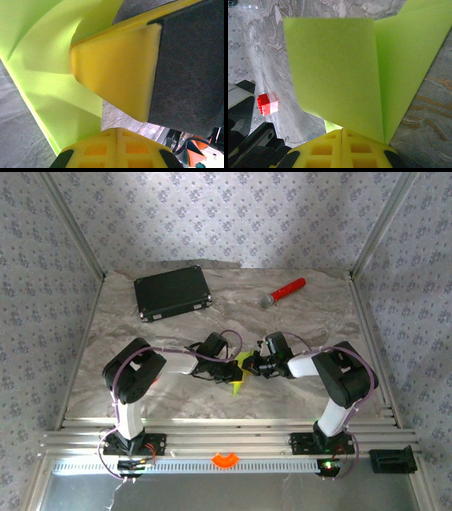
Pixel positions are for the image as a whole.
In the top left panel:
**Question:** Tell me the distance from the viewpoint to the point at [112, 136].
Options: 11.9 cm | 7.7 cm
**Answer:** 7.7 cm

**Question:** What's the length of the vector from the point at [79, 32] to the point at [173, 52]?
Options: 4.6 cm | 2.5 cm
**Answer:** 4.6 cm

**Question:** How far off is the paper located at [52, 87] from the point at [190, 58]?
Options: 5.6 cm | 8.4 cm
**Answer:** 5.6 cm

